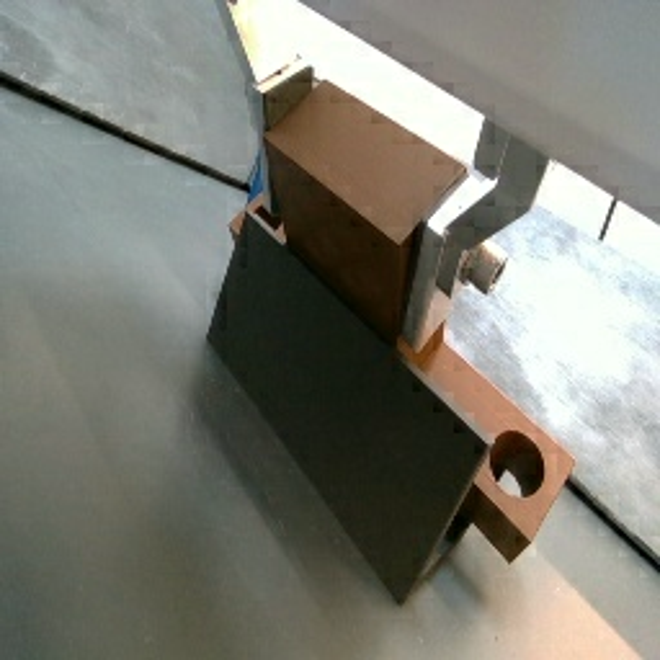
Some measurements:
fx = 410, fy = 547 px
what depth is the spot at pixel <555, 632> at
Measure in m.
Around 0.157 m.
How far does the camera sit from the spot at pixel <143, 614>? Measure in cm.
Depth: 8.5 cm.
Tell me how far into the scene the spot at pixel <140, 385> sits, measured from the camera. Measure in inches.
About 5.5 in from the camera.
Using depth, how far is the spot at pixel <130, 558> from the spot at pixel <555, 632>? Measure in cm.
Estimated: 15.8 cm.
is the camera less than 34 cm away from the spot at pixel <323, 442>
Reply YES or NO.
YES.
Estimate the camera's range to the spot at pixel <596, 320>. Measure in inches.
14.0 in, roughly.
